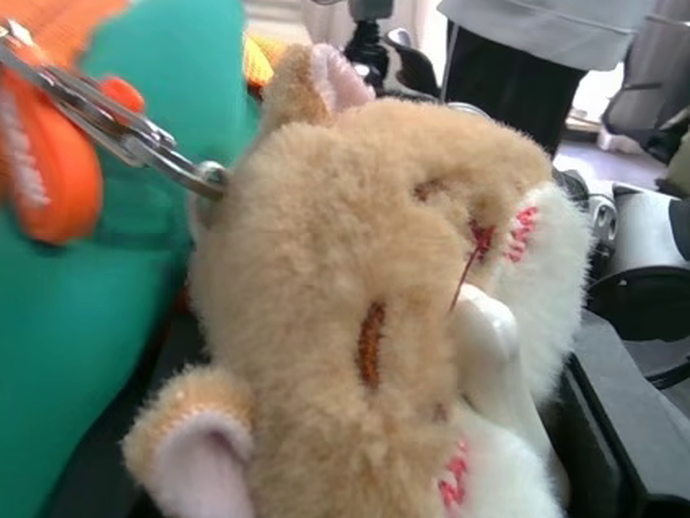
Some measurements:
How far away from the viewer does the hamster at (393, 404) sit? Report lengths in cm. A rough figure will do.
6 centimetres or so.
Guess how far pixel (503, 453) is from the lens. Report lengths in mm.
Estimated at 62 millimetres.
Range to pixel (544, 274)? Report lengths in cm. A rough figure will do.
Pixel (544, 274) sits about 7 centimetres away.
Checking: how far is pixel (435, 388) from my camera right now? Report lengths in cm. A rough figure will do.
Around 6 centimetres.
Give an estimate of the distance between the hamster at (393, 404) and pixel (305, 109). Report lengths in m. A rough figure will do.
About 0.04 metres apart.
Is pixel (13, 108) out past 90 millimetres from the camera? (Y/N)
N.
